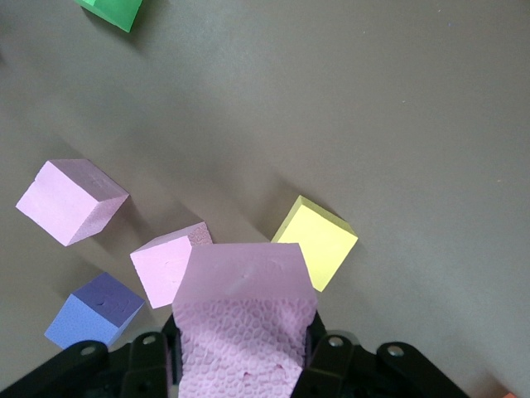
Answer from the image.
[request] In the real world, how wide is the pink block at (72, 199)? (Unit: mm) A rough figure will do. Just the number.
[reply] 83
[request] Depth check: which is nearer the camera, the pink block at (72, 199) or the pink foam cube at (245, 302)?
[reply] pink foam cube
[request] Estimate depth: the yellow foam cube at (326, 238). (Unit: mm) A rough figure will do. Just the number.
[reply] 290
